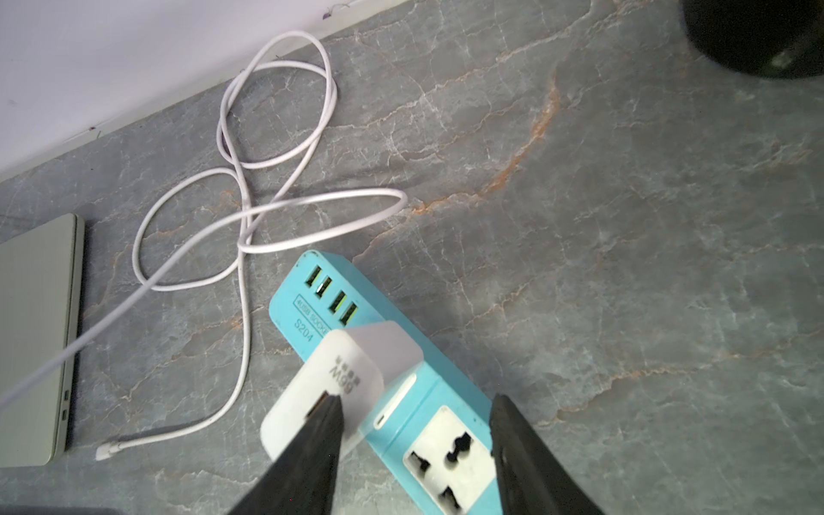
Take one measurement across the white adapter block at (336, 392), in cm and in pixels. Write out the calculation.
Real span ≈ 2.8 cm
Edges: (302, 366), (366, 416)
Apparent span = √((366 - 302)² + (416 - 366)²) = 81 px
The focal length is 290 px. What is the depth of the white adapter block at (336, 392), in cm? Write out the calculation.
Distance from the camera = focal length · real span / apparent span = 290 · 2.8 / 81 = 10.0 cm
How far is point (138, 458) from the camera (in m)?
0.228
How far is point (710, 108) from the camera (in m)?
0.144
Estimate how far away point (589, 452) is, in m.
0.139
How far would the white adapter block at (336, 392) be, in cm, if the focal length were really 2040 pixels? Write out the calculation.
Distance from the camera = focal length · real span / apparent span = 2040 · 2.8 / 81 = 70.5 cm
